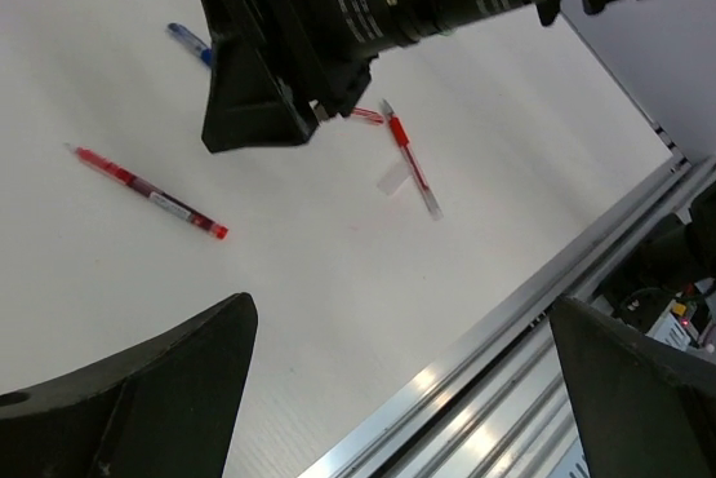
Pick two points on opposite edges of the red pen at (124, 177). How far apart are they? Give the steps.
Physical size ≈ 12.5 cm
Endpoints: (68, 145), (225, 236)
Apparent size = √((225 − 68)² + (236 − 145)²) = 181 px
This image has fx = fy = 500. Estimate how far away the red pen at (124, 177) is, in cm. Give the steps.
Distance = focal length × physical size / apparent size = 500 × 12.5 / 181 = 34.5 cm
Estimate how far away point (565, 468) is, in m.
0.427
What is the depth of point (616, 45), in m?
0.812
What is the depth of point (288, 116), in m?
0.253
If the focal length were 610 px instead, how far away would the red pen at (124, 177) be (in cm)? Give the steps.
Distance = focal length × physical size / apparent size = 610 × 12.5 / 181 = 42.1 cm
